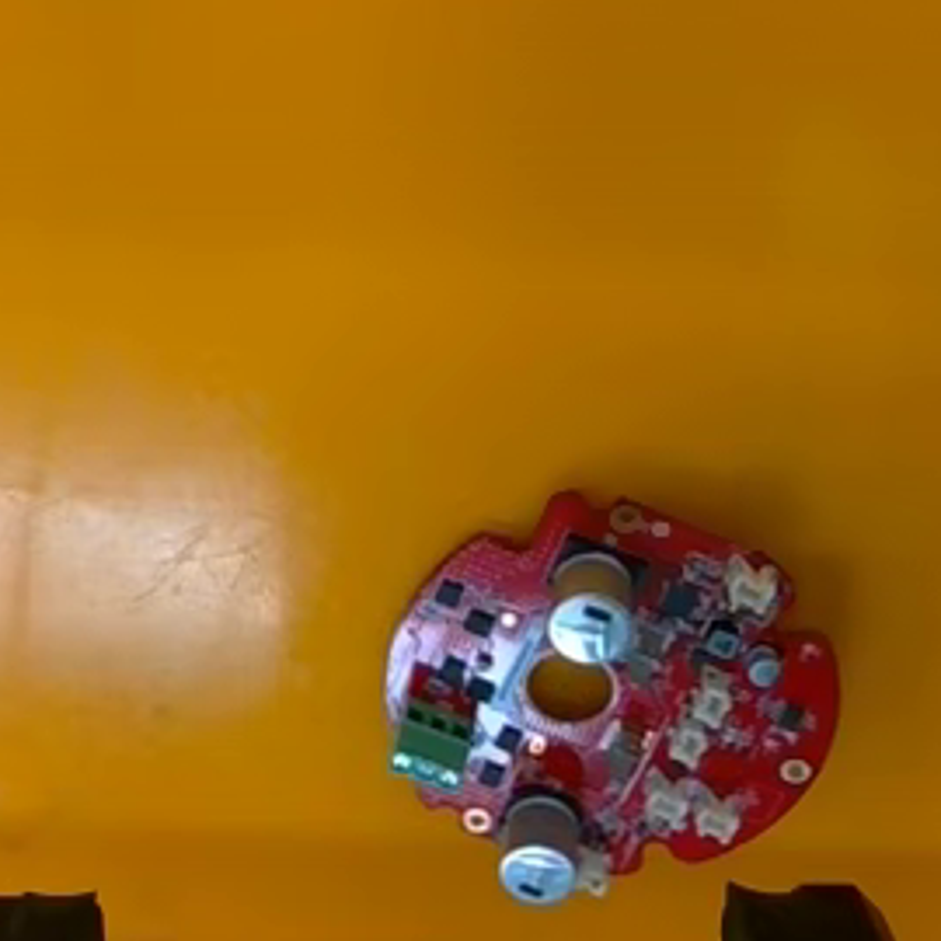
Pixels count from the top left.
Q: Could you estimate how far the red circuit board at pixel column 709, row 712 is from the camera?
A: 27.1 centimeters
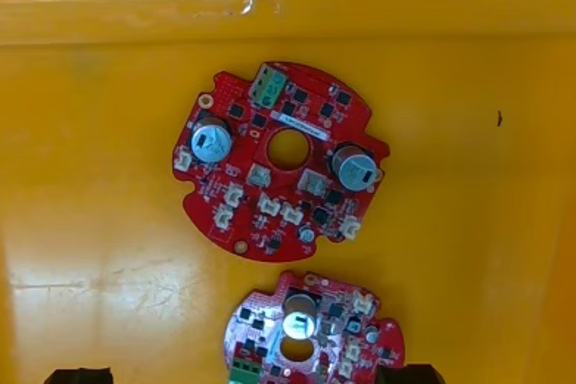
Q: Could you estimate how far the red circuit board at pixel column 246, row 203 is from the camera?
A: 25.8 centimeters
